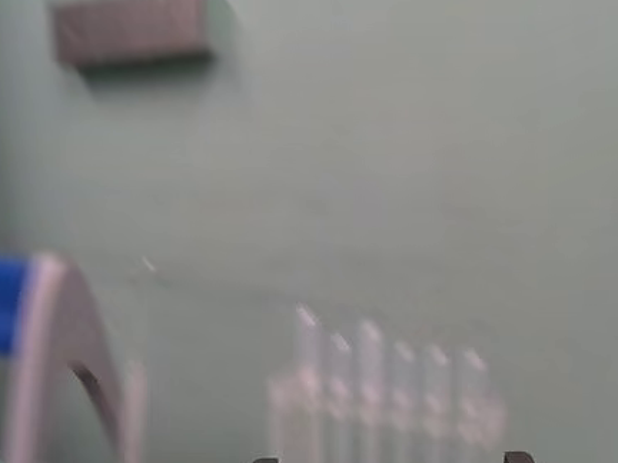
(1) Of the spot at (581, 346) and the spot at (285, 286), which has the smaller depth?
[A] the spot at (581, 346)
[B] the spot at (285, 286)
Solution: [A]
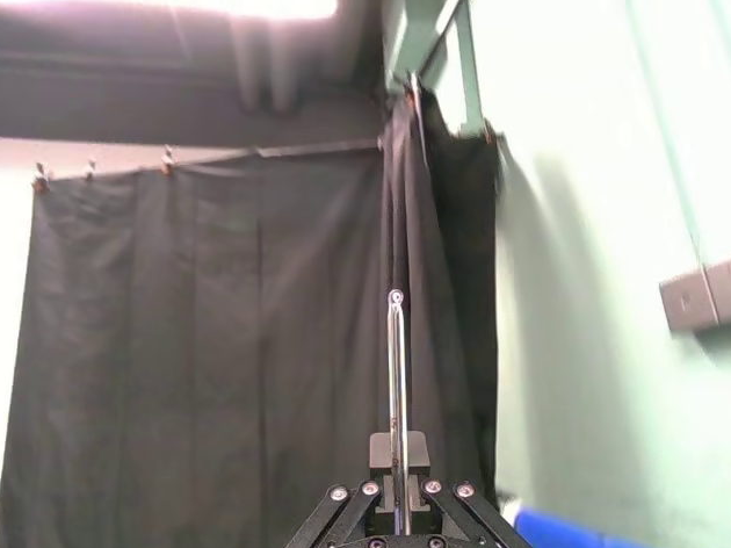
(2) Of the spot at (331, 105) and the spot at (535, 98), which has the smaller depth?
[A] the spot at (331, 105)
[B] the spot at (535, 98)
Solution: [B]
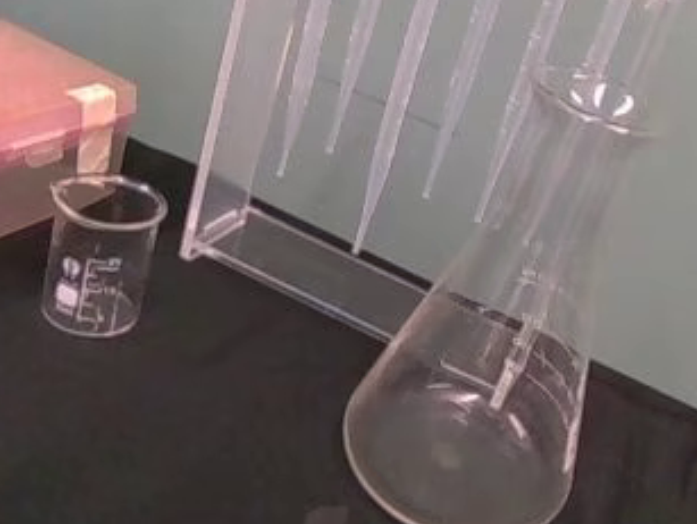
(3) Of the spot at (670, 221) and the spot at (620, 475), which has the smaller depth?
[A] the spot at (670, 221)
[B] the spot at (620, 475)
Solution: [B]
